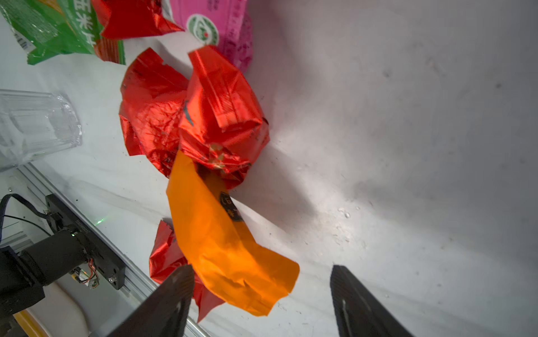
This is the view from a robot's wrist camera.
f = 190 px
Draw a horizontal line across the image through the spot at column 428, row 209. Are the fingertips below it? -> yes
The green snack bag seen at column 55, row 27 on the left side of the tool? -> yes
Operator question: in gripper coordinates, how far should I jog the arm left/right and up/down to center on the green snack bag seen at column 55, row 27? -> left by 17.1 centimetres, up by 11.5 centimetres
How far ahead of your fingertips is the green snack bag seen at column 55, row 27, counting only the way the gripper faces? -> approx. 12.0 centimetres
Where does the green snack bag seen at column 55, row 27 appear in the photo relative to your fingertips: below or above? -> above
